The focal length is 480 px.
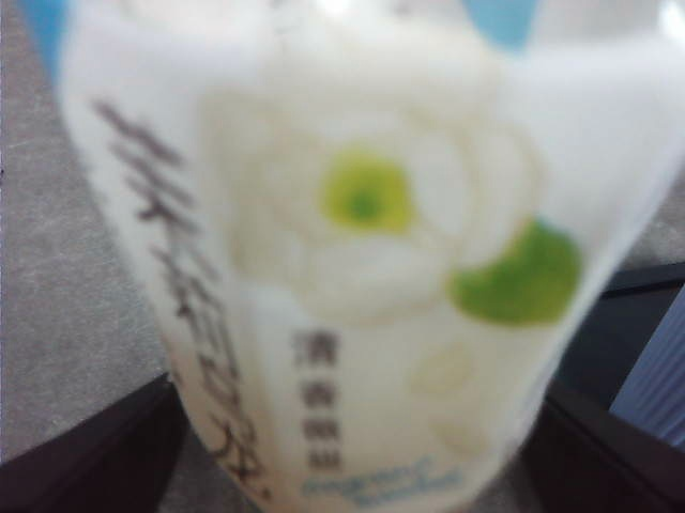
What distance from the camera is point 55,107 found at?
1.023 ft

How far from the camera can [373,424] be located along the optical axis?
0.111 m

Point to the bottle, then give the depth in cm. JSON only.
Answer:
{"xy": [364, 268], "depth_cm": 18.1}

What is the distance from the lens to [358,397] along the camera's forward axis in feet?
0.418

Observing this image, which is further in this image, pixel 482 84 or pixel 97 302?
pixel 97 302

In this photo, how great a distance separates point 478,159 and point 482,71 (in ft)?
0.101

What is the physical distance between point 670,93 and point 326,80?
0.422 feet

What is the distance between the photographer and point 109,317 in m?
0.209

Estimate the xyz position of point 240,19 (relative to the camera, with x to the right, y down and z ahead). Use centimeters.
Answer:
(-4.3, -9.2, 18.9)

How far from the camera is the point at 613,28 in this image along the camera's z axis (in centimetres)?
17.3

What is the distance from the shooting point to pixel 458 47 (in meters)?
0.174

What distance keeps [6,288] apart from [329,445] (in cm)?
18.3

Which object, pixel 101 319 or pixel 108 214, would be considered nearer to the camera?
pixel 101 319

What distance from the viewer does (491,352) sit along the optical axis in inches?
6.27

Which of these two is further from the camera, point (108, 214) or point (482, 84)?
point (108, 214)

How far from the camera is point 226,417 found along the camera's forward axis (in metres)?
0.138

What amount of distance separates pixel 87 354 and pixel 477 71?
0.186 m

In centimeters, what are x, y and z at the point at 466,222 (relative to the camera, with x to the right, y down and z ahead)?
(4.3, -1.3, 18.3)
